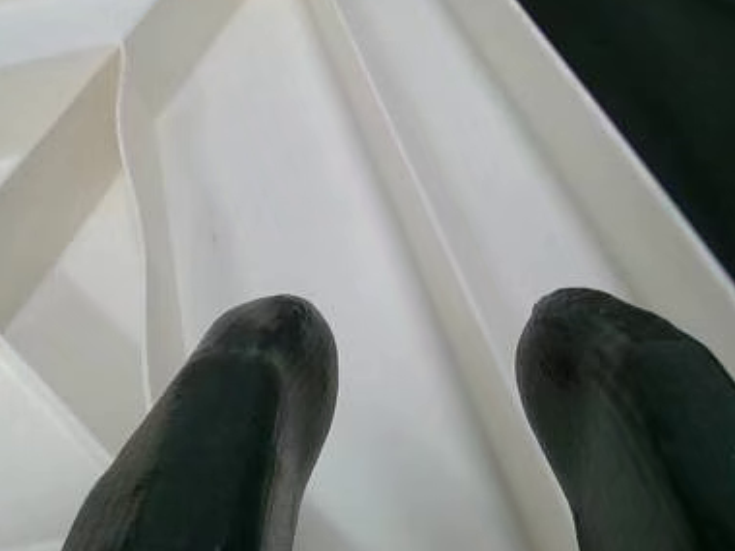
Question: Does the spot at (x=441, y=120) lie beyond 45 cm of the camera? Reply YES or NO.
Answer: NO.

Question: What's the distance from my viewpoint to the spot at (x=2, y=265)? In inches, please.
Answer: Approximately 6.8 in.

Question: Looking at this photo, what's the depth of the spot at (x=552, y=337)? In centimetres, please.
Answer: It's about 8.9 cm away.

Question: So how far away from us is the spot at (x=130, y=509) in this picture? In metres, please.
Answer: Looks like 0.062 m.

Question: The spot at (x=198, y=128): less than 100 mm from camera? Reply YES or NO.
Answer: NO.

